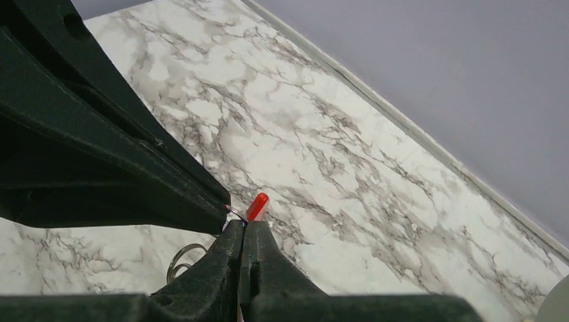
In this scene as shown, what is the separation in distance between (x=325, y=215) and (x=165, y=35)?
40.5 centimetres

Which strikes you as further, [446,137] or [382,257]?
[446,137]

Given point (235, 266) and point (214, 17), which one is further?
point (214, 17)

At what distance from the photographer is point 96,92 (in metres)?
0.115

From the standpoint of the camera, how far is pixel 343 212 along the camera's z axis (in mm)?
514

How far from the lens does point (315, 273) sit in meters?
0.448

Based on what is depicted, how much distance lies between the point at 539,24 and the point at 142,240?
0.548m

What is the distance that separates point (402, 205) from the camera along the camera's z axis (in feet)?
1.798

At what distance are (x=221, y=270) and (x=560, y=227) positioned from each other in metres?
0.663

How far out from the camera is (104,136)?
112 mm

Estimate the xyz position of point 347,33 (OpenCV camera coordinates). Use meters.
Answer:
(0.109, -0.224, 0.686)

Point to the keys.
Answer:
[235,213]

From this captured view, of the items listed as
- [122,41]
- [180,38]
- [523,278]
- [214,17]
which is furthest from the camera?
[214,17]

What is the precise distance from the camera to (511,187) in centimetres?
61.2

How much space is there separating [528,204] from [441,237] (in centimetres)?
18.3

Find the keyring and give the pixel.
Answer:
[184, 259]

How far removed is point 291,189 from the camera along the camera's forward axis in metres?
0.514

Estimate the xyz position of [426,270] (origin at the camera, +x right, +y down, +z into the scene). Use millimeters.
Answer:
(183, 142, 492)

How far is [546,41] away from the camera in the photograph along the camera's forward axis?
0.495m
